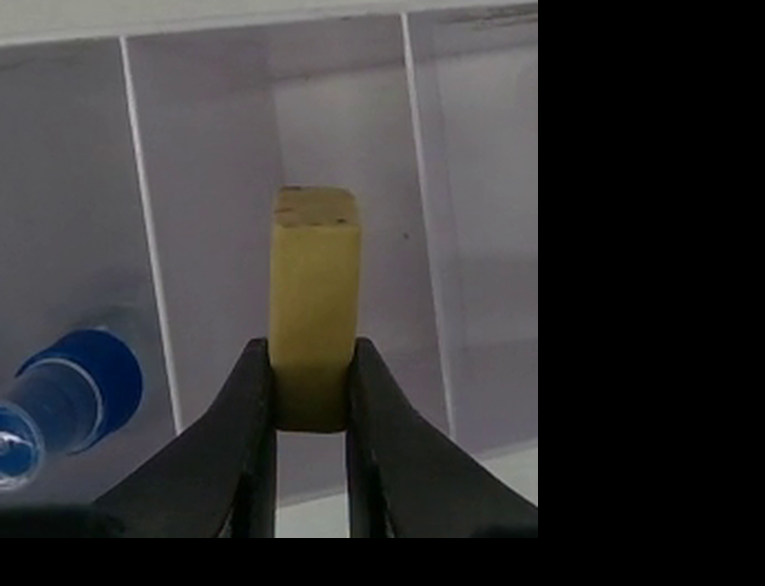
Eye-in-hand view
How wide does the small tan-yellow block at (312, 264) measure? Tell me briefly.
About 12 mm across.
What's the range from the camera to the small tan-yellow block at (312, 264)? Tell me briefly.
Its depth is about 124 mm.
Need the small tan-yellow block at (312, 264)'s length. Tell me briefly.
Roughly 37 mm at its longest.
